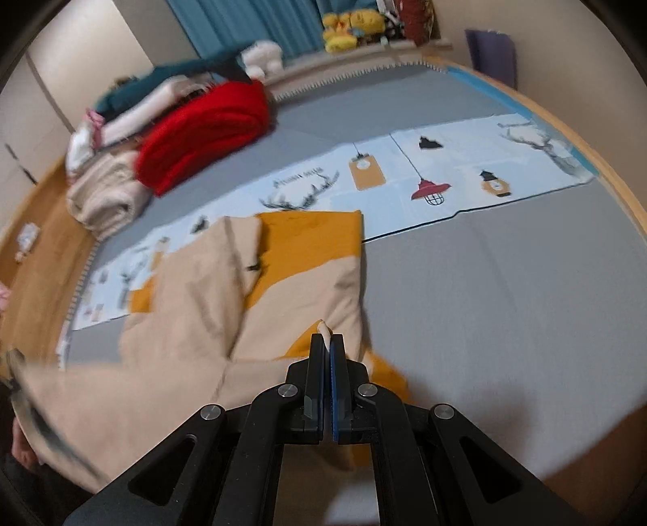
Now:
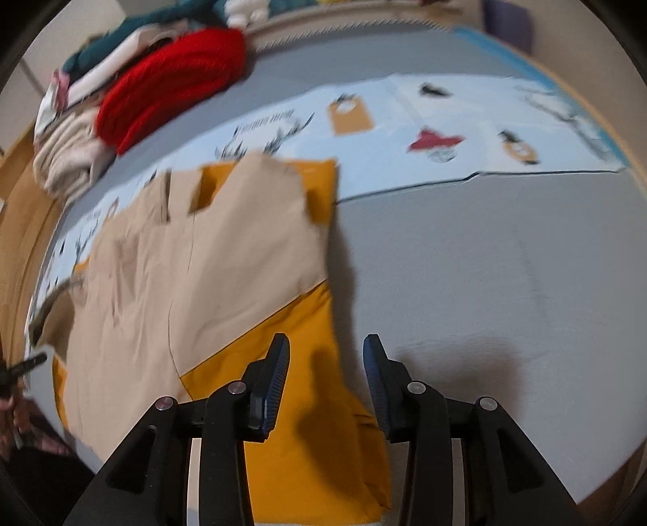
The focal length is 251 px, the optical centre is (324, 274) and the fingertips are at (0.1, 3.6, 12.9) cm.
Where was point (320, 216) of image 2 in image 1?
[353, 255]
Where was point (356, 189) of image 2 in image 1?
[376, 232]
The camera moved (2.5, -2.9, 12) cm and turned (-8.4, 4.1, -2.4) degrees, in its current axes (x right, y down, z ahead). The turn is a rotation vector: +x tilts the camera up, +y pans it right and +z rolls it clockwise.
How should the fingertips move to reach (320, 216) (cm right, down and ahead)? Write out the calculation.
Same point in image 1: (353, 255)
Lens distortion: too large to triangulate
Depth by eye ≈ 23.6 cm
Right of the camera = (x - centre x) × depth / focal length = (320 - 324) × 23.6 / 251 = -0.4 cm
Down from the camera = (y - centre y) × depth / focal length = (216 - 274) × 23.6 / 251 = -5.5 cm
Offset = (right, down, depth) - fingertips = (-0.4, -5.5, 23.6) - (0.1, 3.6, 12.9) = (-0.5, -9.1, 10.7) cm
Between the fingers? no
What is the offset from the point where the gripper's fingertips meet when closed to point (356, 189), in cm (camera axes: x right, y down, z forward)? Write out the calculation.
Same point in image 1: (376, 232)
Lens distortion: small
Without the rotation = (376, 232) rotated by (8.4, -4.1, 2.4) degrees = (362, 196)
Shift in y = 196 - 189 = 7 px, too small to triangulate
Depth by eye ≈ 26.3 cm
Right of the camera ≈ 3.5 cm
Down from the camera ≈ -9.3 cm
Offset = (right, down, depth) - fingertips = (3.5, -9.3, 26.3) - (0.1, 3.6, 12.9) = (3.4, -12.9, 13.4) cm
Between the fingers? no
